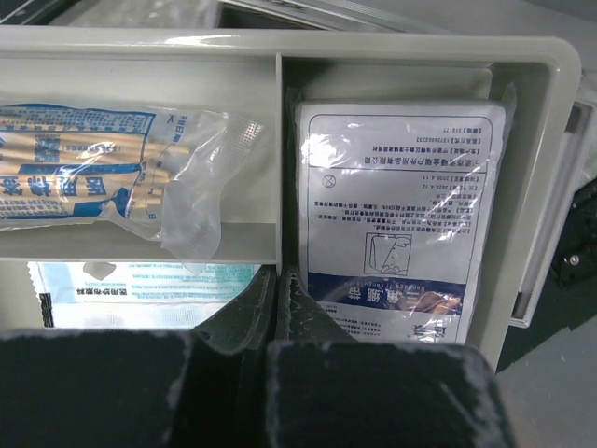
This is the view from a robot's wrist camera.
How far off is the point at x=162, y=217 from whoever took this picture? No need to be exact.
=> 13 centimetres
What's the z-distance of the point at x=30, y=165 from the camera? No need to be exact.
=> 13 centimetres
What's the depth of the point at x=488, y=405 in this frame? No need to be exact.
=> 3 centimetres
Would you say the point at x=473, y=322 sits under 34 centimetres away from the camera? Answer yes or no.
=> yes
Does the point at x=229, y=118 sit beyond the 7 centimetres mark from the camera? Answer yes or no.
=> yes
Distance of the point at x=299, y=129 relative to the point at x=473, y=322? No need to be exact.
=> 10 centimetres
